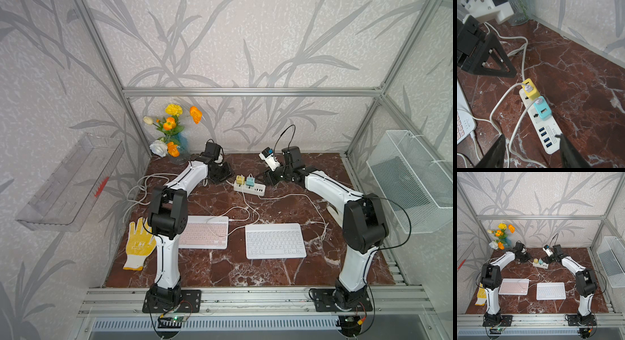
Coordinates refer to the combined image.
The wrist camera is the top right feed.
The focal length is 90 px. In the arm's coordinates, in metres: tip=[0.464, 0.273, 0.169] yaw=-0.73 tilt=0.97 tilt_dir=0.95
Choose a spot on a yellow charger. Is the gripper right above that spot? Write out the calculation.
Yellow charger: at (531, 90)
Going straight down, the gripper lands at: (541, 139)
Error right in the picture ≈ -0.014 m
Error up in the picture ≈ 0.086 m
Picture right, in the arm's axes = (cos(yaw), sin(yaw)) = (cos(-0.73), sin(-0.73)) = (0.745, -0.667)
Picture up, in the arm's axes = (-sin(yaw), cos(yaw)) = (0.667, 0.745)
Move = error right × picture right + error up × picture up = -0.014 × (0.745, -0.667) + 0.086 × (0.667, 0.745) = (0.047, 0.073) m
Target = tip + move = (0.464, 0.273) + (0.047, 0.073) = (0.511, 0.346) m
Distance to move = √(0.047² + 0.073²) = 0.087 m
Lined up (within 0.02 m)? 0.087 ≥ 0.02, so no
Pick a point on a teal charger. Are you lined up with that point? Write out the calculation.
Teal charger: at (542, 108)
Going straight down, the gripper lands at: (541, 139)
Error right in the picture ≈ 0.007 m
Error up in the picture ≈ 0.049 m
Picture right, in the arm's axes = (cos(yaw), sin(yaw)) = (cos(-0.73), sin(-0.73)) = (0.745, -0.667)
Picture up, in the arm's axes = (-sin(yaw), cos(yaw)) = (0.667, 0.745)
Move = error right × picture right + error up × picture up = 0.007 × (0.745, -0.667) + 0.049 × (0.667, 0.745) = (0.038, 0.032) m
Target = tip + move = (0.464, 0.273) + (0.038, 0.032) = (0.502, 0.305) m
Distance to move = √(0.038² + 0.032²) = 0.050 m
Lined up (within 0.02 m)? 0.050 ≥ 0.02, so no
